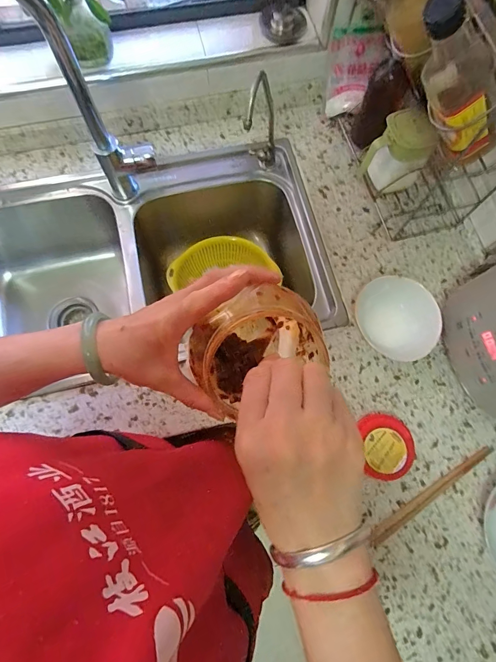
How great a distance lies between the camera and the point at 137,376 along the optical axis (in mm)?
287

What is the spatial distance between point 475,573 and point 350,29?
2.803ft

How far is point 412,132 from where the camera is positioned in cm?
52.1

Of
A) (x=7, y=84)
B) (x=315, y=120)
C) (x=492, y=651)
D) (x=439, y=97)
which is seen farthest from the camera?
(x=315, y=120)

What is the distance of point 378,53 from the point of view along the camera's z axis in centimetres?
60.8

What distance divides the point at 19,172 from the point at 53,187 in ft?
0.227

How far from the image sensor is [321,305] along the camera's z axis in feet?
1.971

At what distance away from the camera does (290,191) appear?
0.661 metres

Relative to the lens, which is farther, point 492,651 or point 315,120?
point 315,120

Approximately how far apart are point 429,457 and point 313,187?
0.514 meters

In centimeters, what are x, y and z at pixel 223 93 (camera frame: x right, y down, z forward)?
(-4.7, -45.0, 67.1)

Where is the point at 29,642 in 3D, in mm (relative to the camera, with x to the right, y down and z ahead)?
(-106, 151, 165)

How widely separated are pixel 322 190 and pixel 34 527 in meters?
0.662

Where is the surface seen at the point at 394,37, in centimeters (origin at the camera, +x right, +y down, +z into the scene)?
(18.2, -36.2, 44.1)

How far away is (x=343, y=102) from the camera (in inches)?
25.73

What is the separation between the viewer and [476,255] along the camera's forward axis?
1.961 ft

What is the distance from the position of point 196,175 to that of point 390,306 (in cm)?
43.7

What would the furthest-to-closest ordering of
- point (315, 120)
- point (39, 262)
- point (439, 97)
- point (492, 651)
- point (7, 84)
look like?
point (39, 262), point (315, 120), point (7, 84), point (492, 651), point (439, 97)

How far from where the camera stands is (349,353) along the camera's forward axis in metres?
0.581

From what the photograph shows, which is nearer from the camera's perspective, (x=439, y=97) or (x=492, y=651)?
(x=439, y=97)

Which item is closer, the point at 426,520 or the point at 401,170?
the point at 426,520

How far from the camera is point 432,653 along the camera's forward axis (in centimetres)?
46.5

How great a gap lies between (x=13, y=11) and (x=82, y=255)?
0.456 metres
